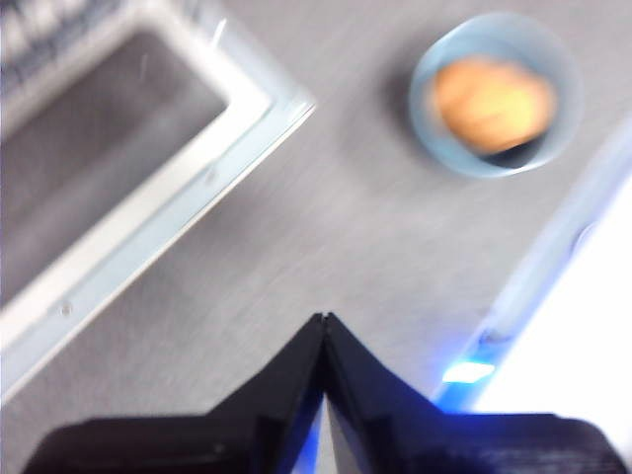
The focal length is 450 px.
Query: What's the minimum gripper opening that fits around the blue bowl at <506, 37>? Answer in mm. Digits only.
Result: 129
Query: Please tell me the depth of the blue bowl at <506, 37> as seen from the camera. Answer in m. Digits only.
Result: 0.409
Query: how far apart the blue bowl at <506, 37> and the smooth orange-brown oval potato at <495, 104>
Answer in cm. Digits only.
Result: 11.0
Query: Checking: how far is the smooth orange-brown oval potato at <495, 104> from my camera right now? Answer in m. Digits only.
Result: 0.343
